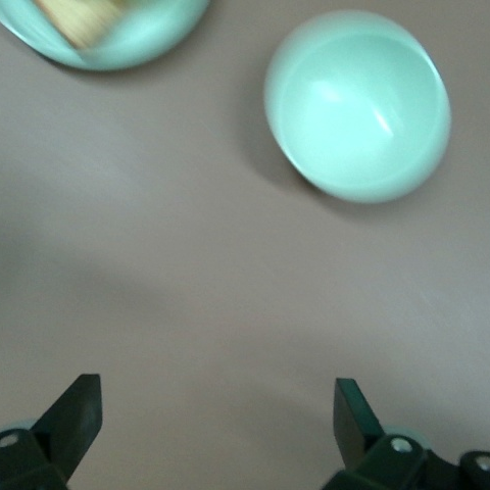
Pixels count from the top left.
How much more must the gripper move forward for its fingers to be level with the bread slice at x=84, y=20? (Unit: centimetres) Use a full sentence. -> Counting only the direction the gripper points, the bread slice at x=84, y=20 is ahead of the jaw tips by 18.1 centimetres.
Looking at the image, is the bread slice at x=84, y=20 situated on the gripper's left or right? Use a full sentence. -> Aligning the TCP with the bread slice at x=84, y=20 requires a shift to the left.
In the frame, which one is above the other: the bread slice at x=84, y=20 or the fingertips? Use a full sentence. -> In the frame, the bread slice at x=84, y=20 is above the fingertips.
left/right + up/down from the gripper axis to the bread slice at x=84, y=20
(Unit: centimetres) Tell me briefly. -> Shift 12.1 centimetres left and 23.6 centimetres up.
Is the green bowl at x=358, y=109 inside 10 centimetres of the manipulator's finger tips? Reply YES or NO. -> NO.
